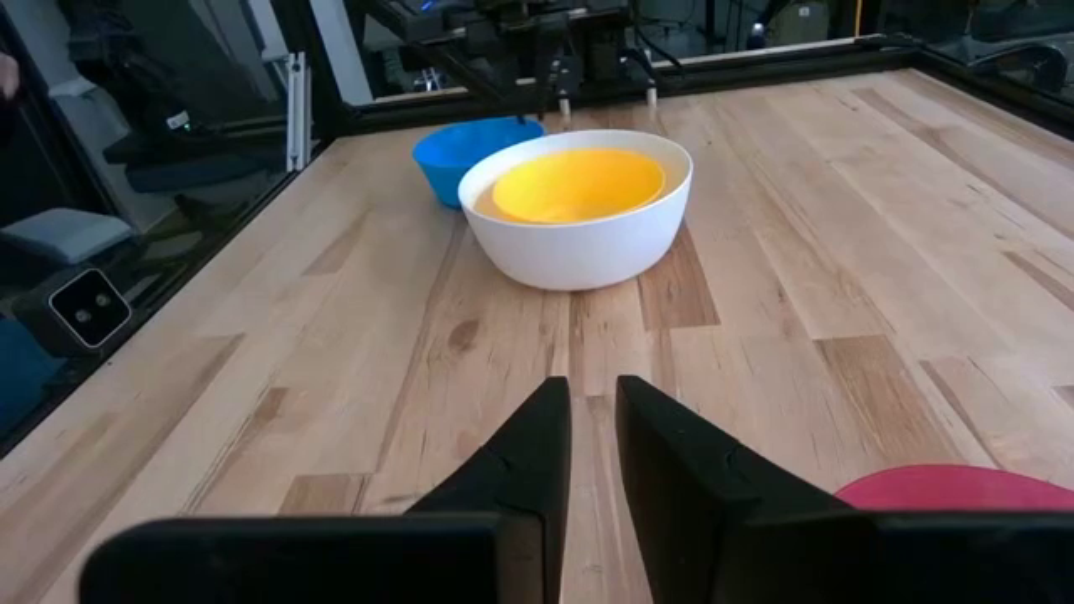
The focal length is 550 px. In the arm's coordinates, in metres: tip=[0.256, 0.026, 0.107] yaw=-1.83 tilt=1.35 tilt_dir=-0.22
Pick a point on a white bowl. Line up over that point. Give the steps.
White bowl: at (573, 257)
Where the gripper would land: below the image
Offset right in the image ≈ -0.004 m
Offset up in the image ≈ 0.204 m
Image right, in the arm's axes = (cos(yaw), sin(yaw)) = (cos(-1.83), sin(-1.83)) = (-0.256, -0.967)
Image up, in the arm's axes = (-sin(yaw), cos(yaw)) = (0.967, -0.256)
Move = offset right * image right + offset up * image up = -0.004 * (-0.256, -0.967) + 0.204 * (0.967, -0.256) = (0.198, -0.048) m
New position = tip + move = (0.256, 0.026) + (0.198, -0.048) = (0.454, -0.022) m
Length of the move = sqrt(0.198^2 + (-0.048)^2) = 0.204 m
Lined up before moving (within 0.02 m)? 0.204 >= 0.02, so no
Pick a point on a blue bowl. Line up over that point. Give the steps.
Blue bowl: at (448, 151)
Where the gripper would land: below the image
Offset right in the image ≈ -0.112 m
Offset up in the image ≈ 0.426 m
Image right, in the arm's axes = (cos(yaw), sin(yaw)) = (cos(-1.83), sin(-1.83)) = (-0.256, -0.967)
Image up, in the arm's axes = (-sin(yaw), cos(yaw)) = (0.967, -0.256)
Move = offset right * image right + offset up * image up = -0.112 * (-0.256, -0.967) + 0.426 * (0.967, -0.256) = (0.441, -0.001) m
New position = tip + move = (0.256, 0.026) + (0.441, -0.001) = (0.697, 0.025) m
Length of the move = sqrt(0.441^2 + (-0.001)^2) = 0.441 m
Lined up before moving (within 0.02 m)? 0.441 >= 0.02, so no
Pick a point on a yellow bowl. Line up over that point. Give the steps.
Yellow bowl: at (579, 185)
Where the gripper would land: below the image
Offset right in the image ≈ 0.005 m
Offset up in the image ≈ 0.316 m
Image right, in the arm's axes = (cos(yaw), sin(yaw)) = (cos(-1.83), sin(-1.83)) = (-0.256, -0.967)
Image up, in the arm's axes = (-sin(yaw), cos(yaw)) = (0.967, -0.256)
Move = offset right * image right + offset up * image up = 0.005 * (-0.256, -0.967) + 0.316 * (0.967, -0.256) = (0.304, -0.086) m
New position = tip + move = (0.256, 0.026) + (0.304, -0.086) = (0.560, -0.060) m
Length of the move = sqrt(0.304^2 + (-0.086)^2) = 0.316 m
Lined up before moving (within 0.02 m)? 0.316 >= 0.02, so no
